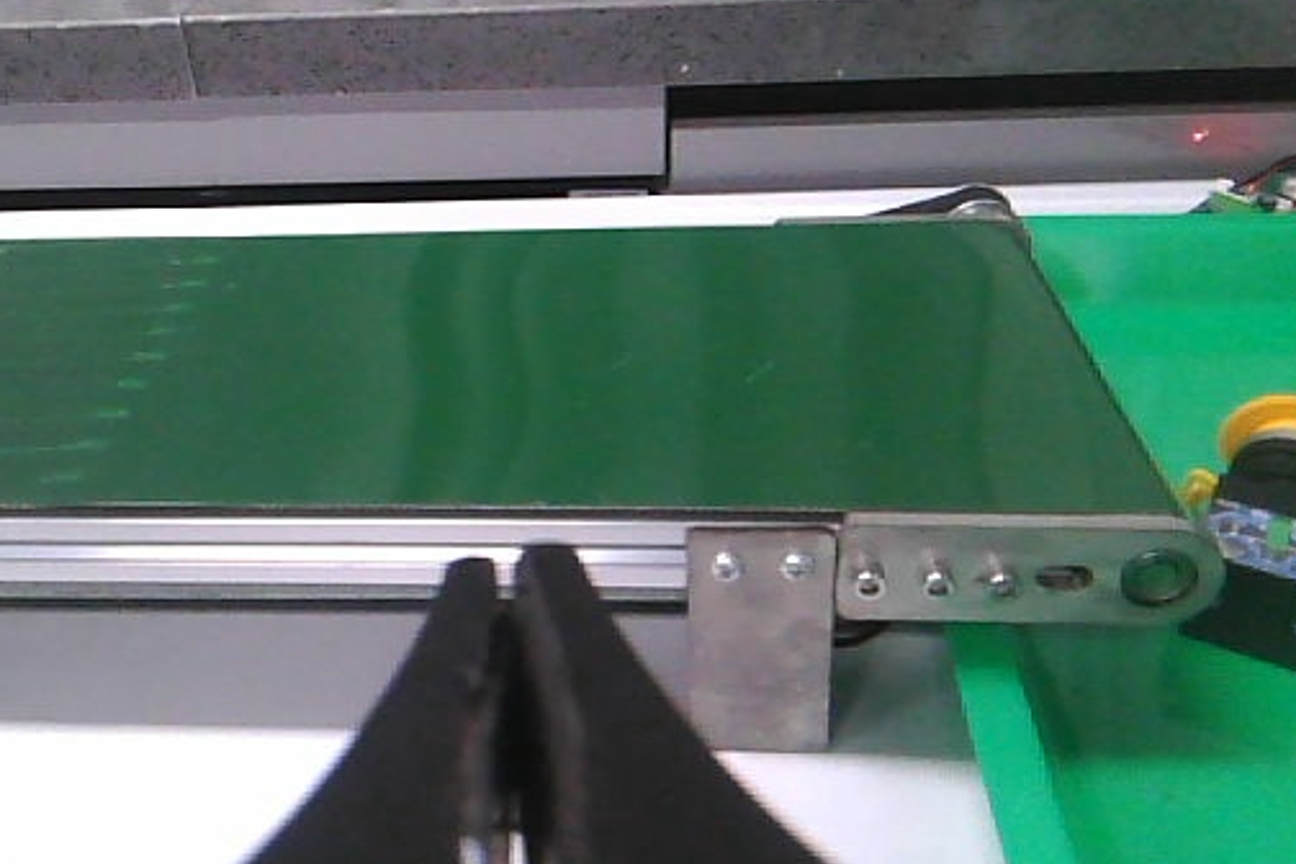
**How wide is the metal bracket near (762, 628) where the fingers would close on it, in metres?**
0.033

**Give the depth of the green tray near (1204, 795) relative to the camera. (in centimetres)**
28.8

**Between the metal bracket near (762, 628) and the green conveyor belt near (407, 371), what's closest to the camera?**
metal bracket

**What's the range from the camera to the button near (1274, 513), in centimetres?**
33.2

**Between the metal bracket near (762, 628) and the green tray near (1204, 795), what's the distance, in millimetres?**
105

